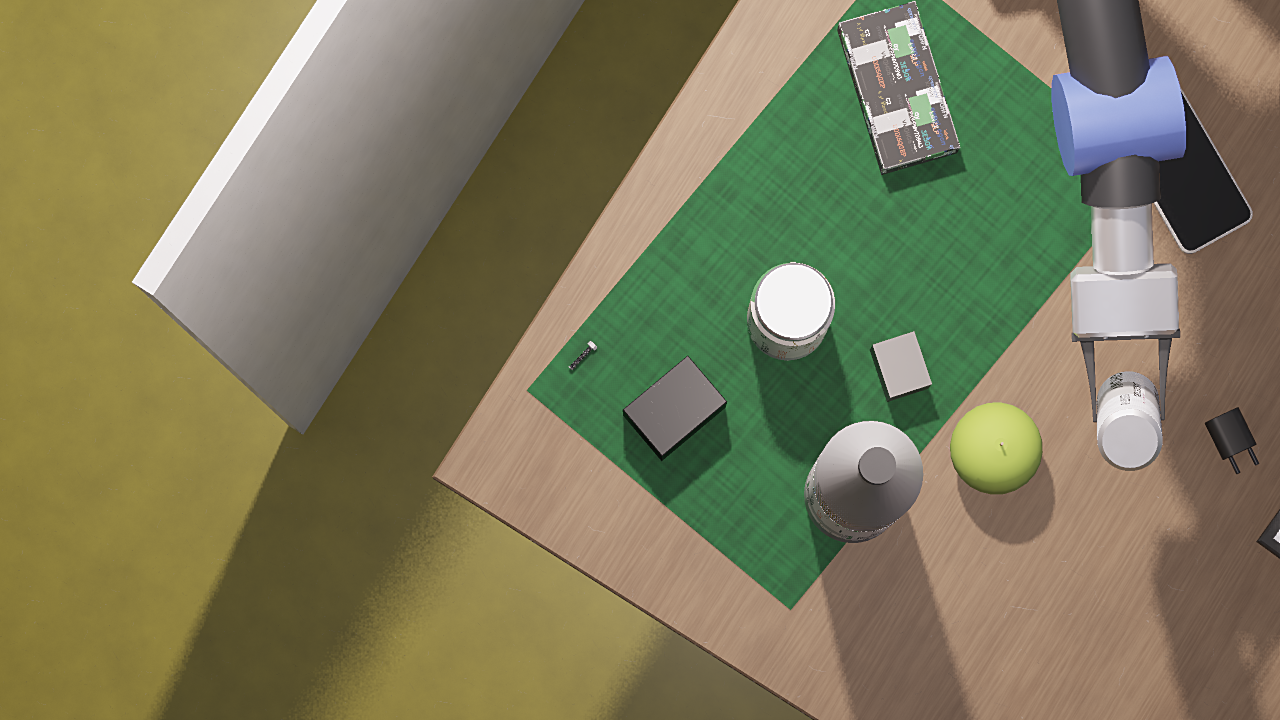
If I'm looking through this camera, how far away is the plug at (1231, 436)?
2.91 m

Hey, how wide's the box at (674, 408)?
0.08 m

